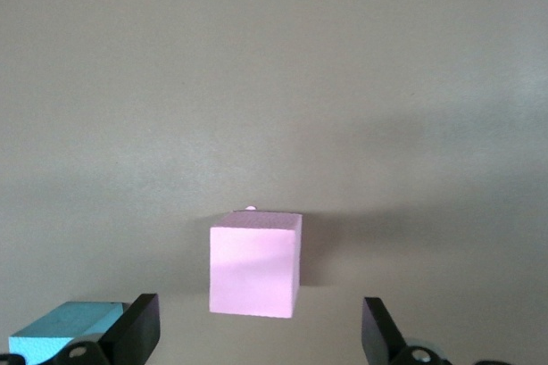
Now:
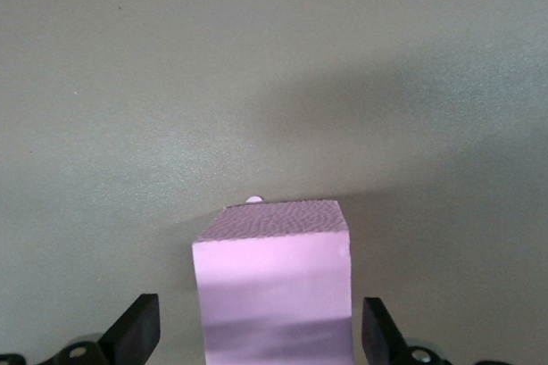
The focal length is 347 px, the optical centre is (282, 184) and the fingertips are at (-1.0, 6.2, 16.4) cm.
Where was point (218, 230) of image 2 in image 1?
[225, 223]
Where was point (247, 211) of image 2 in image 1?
[245, 214]
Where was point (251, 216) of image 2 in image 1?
[247, 217]
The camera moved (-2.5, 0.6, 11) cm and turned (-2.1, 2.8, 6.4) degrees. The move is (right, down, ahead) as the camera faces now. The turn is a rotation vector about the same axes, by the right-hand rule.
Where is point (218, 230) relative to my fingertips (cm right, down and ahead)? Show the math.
Match in image 1: (225, 223)
Lens distortion: small
With the camera's turn undone = (225, 223) rotated by (2.1, -2.8, -6.4) degrees = (212, 218)
Shift in y = 218 - 230 = -12 px
Pixels from centre = 218 - 184 = 34 px
Depth = (focal length × move down - pixels from centre × move ahead) / shift = (347 × 0.6 - 34 × 11) / (-12) = (208.2 - 374) / (-12) = -165.8 / (-12) = 13.8 cm
Right of the camera = (x - centre x) × depth / focal length = (218 - 282) × 13.8 / 347 = -2.5 cm
Down from the camera = (y - centre y) × depth / focal length = (230 - 184) × 13.8 / 347 = 1.8 cm
From the fingertips = (right, down, depth) - fingertips = (-2.5, 1.8, 13.8) - (-1.0, 6.2, 16.4) = (-1.5, -4.4, -2.6) cm
Between the fingers? no
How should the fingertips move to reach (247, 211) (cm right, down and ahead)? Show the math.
Match in image 1: (245, 214)
Lens distortion: small, but the parallax is too slight for a reliable depth
Depth ≈ 17.7 cm
Right of the camera = (x - centre x) × depth / focal length = (247 - 282) × 17.7 / 347 = -1.8 cm
Down from the camera = (y - centre y) × depth / focal length = (211 - 184) × 17.7 / 347 = 1.4 cm
From the fingertips = (right, down, depth) - fingertips = (-1.8, 1.4, 17.7) - (-1.0, 6.2, 16.4) = (-0.8, -4.8, 1.3) cm
Between the fingers? no
